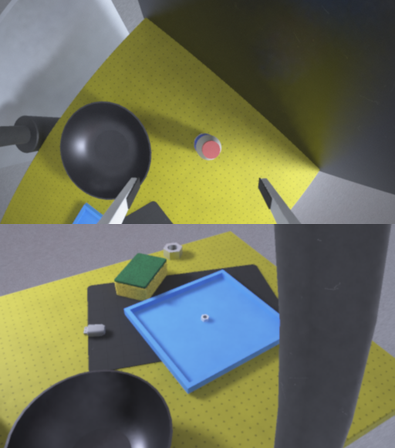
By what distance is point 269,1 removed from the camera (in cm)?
17.0

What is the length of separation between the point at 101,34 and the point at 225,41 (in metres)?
0.621

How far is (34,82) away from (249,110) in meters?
0.649

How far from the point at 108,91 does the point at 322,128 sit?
42.0 centimetres

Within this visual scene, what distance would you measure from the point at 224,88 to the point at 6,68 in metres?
0.563

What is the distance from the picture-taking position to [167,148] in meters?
0.461

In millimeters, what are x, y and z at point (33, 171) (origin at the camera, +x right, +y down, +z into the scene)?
(-408, 147, 431)

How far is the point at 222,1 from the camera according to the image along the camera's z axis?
221 mm

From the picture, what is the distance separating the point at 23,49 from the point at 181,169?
0.509m

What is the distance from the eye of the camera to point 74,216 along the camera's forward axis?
1.428 ft

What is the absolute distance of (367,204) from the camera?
1.237 metres

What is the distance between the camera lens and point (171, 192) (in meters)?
0.458

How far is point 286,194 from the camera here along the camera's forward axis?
47.8 cm

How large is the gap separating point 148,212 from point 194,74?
1.048ft

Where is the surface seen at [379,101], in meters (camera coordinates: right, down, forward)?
(0.168, -0.009, 0.155)

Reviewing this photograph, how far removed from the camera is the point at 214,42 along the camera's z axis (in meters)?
0.332

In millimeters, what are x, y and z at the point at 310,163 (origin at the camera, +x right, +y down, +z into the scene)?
(275, 129, 486)

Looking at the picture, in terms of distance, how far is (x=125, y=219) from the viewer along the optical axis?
444 mm

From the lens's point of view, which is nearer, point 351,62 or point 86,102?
point 351,62
